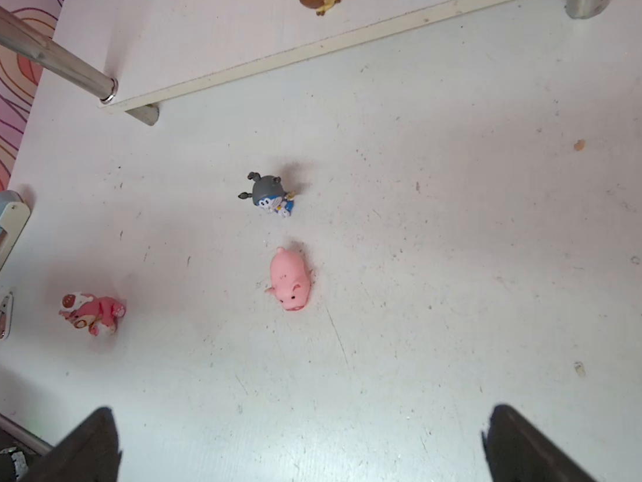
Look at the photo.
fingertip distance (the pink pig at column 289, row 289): 9 in
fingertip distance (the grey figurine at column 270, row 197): 10 in
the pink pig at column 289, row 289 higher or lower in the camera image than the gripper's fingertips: higher
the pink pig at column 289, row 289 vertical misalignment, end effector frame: down 5 in
